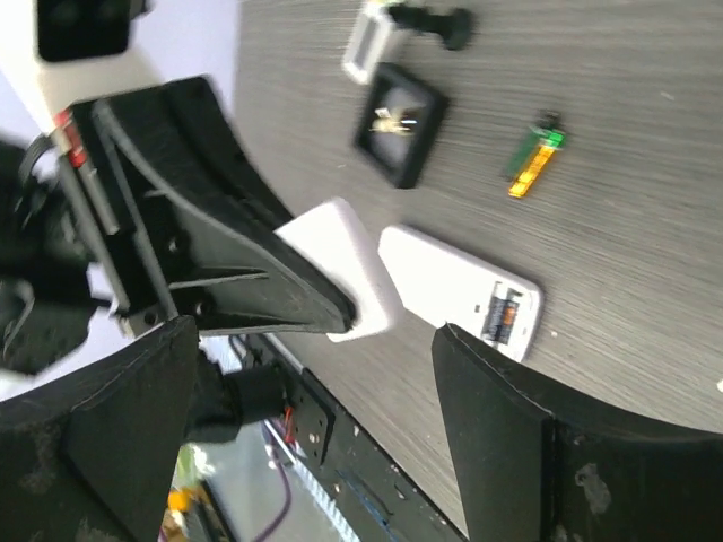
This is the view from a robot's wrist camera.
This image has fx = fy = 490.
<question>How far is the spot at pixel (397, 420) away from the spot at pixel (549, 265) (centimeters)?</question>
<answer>19.3 cm.</answer>
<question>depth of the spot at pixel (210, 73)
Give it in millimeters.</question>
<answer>651 mm.</answer>
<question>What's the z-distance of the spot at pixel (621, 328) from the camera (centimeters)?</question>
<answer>25.5 cm.</answer>
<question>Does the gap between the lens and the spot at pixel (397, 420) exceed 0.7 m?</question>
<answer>Nope.</answer>
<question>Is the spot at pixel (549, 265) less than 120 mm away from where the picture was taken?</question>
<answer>Nope.</answer>
